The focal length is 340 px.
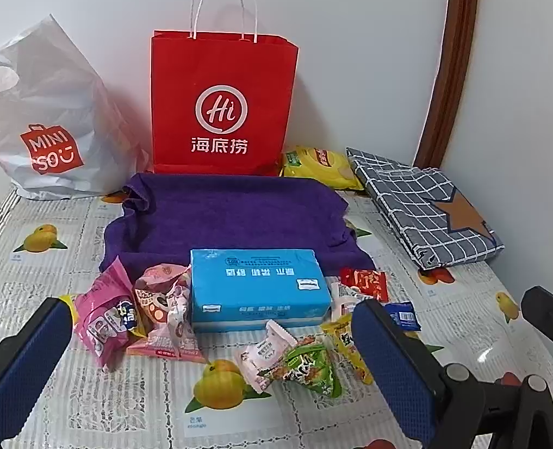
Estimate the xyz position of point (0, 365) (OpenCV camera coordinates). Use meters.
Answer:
(-0.066, 0.038, 0.057)

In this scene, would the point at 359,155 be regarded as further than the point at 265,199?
Yes

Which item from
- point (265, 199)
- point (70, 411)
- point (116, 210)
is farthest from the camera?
point (265, 199)

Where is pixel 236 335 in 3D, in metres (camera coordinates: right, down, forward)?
(-0.042, 0.128, 0.367)

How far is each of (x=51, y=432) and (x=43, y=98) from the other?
16.45 inches

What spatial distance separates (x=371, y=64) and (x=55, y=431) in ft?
2.697

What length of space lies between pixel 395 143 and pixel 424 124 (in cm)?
10.6

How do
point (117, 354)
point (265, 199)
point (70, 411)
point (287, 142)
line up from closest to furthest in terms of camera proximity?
1. point (70, 411)
2. point (117, 354)
3. point (265, 199)
4. point (287, 142)

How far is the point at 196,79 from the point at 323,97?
0.314 meters

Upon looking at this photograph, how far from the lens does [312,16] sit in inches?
22.39

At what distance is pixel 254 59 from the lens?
0.465 metres

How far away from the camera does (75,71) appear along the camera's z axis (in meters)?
0.372

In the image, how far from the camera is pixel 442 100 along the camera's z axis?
727mm

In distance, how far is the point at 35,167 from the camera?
0.431 metres

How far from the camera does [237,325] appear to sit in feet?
1.187

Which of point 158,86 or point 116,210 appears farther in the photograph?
point 116,210

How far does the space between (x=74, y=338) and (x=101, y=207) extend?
25.6 centimetres

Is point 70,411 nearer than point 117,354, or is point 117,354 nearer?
point 70,411

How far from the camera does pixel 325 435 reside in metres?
0.286

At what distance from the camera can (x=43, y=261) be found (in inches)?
14.96

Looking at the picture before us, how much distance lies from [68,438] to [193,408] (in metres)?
0.127

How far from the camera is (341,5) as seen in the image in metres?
0.568

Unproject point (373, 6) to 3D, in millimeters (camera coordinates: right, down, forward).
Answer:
(230, -453, 584)
